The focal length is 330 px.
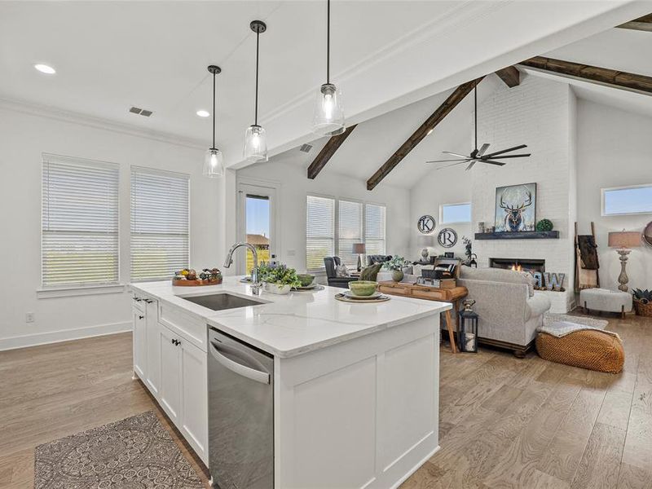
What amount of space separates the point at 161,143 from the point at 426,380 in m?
4.97

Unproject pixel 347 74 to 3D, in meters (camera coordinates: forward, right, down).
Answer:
(3.35, 0.21, -1.71)

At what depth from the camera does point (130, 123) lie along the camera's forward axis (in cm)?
458

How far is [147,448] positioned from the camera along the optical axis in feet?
6.52

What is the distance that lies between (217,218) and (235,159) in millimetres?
1043

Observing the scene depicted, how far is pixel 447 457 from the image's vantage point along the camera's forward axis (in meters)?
1.97

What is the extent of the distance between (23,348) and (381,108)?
4891 millimetres

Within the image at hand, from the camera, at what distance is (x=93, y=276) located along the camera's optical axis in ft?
14.5

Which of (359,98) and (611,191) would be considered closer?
(359,98)

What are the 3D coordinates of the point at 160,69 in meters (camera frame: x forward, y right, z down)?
(3.24, -1.63, -1.73)

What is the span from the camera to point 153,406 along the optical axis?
8.26 ft

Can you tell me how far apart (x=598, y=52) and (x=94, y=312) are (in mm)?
7367

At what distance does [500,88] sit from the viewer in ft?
23.2

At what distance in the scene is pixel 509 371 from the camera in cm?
326

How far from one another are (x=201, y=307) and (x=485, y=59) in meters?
2.56

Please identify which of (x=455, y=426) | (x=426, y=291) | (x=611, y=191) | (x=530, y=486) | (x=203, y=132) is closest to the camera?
(x=530, y=486)

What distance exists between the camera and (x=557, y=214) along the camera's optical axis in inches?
250

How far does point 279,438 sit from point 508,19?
9.30 ft

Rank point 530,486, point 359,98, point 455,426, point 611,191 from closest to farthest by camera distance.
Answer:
1. point 530,486
2. point 455,426
3. point 359,98
4. point 611,191

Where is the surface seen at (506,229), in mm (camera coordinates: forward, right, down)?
(6946, 3682, -310)

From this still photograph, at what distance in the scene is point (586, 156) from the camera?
22.3 ft

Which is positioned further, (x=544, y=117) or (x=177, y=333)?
(x=544, y=117)

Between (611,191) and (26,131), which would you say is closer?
(26,131)
